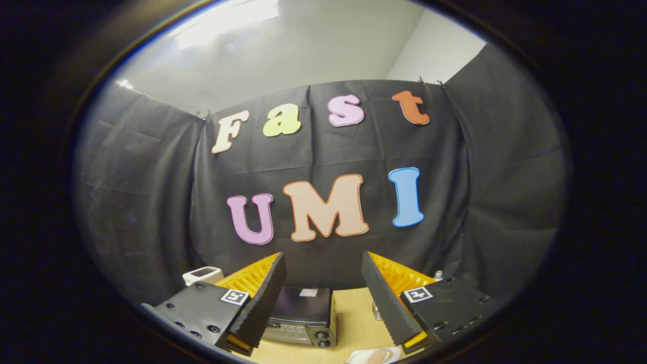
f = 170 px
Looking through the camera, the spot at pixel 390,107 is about 773 mm away.
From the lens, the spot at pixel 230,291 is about 62 mm away.
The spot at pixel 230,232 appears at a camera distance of 788 mm.
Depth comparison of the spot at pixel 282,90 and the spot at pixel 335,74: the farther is the spot at pixel 335,74.
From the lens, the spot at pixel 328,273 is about 709 mm away.
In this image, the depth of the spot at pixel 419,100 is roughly 762 mm.
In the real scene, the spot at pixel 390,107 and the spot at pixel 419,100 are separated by 242 mm, point to point.
